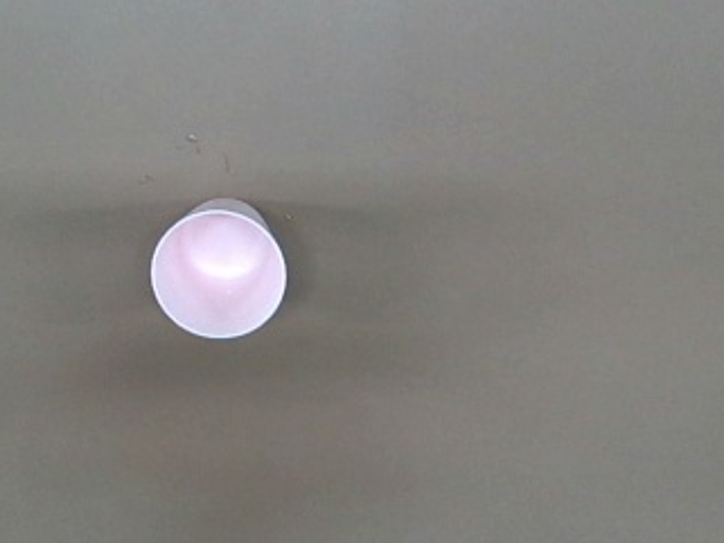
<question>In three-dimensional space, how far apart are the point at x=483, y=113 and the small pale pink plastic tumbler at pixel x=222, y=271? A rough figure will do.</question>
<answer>approx. 8 inches</answer>
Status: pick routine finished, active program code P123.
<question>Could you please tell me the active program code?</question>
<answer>P123</answer>
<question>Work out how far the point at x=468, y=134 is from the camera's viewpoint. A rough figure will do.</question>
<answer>approx. 22 inches</answer>
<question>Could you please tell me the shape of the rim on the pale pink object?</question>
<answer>The rim is round.</answer>
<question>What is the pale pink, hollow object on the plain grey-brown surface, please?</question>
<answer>A cup.</answer>
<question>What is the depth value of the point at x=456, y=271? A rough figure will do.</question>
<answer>approx. 23 inches</answer>
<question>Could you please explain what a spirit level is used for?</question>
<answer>A spirit level is used to check whether a surface is perfectly horizontal or vertical.</answer>
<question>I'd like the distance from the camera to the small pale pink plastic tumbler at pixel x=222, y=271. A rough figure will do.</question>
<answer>approx. 22 inches</answer>
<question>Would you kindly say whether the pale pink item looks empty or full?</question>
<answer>It looks empty.</answer>
